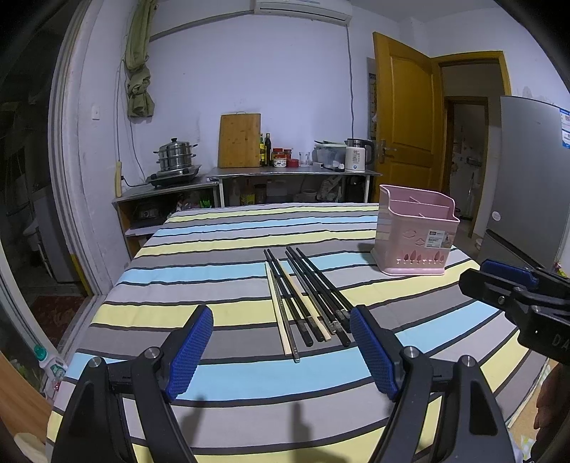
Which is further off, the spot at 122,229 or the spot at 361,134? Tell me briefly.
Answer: That would be the spot at 361,134.
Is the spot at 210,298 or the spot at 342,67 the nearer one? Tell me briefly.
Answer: The spot at 210,298, it seems.
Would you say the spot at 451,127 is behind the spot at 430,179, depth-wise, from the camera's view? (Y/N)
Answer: Y
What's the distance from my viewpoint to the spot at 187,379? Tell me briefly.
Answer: The depth is 0.07 metres.
